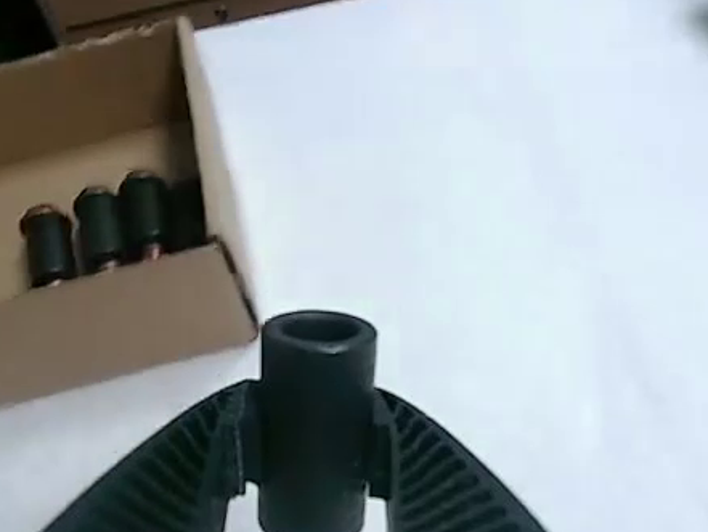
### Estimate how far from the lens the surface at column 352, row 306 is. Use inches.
Depth: 10.1 inches.

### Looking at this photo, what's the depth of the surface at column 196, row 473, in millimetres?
106 millimetres from the camera.

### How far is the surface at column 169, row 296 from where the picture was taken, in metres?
Close to 0.223 metres.

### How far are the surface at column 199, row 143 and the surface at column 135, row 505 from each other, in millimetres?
Just about 164 millimetres.

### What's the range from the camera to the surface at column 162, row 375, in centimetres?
The depth is 24.5 centimetres.

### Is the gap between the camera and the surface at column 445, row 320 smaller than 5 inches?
no

